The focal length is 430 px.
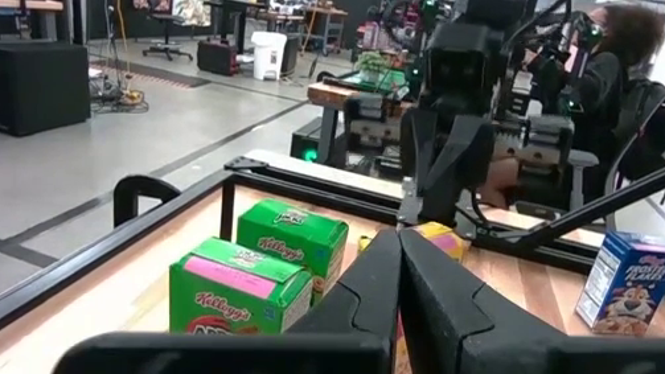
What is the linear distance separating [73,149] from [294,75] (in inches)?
125.38

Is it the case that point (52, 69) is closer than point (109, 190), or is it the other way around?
point (109, 190)

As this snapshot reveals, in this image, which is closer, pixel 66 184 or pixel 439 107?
pixel 439 107

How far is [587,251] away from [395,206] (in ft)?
1.05

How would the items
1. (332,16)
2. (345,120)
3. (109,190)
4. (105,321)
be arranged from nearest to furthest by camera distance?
(345,120)
(105,321)
(109,190)
(332,16)

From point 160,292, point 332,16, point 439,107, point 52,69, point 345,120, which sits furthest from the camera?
point 332,16

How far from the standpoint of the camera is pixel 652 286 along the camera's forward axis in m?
0.48

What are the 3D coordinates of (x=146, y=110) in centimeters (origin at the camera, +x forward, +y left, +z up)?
(409.4, 173.1, 71.8)

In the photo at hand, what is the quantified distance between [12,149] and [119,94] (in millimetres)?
1195

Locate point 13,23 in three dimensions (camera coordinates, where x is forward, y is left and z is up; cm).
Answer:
(363.5, 260.5, 134.7)

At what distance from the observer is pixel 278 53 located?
5328 mm

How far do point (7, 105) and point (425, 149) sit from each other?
3.58m

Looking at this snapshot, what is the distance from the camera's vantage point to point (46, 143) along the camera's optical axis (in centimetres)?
308.1

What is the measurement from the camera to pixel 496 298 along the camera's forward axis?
0.07 m

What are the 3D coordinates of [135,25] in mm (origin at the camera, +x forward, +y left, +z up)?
(5249, 2362, 1944)

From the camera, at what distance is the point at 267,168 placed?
811 mm

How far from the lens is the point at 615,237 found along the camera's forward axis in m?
0.49

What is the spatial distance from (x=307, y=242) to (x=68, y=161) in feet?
10.04

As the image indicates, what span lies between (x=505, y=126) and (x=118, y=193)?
1.810ft

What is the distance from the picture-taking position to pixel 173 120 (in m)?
3.91

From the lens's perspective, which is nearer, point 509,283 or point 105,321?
point 105,321

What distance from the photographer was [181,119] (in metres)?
3.99

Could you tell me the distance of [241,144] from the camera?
360.5cm
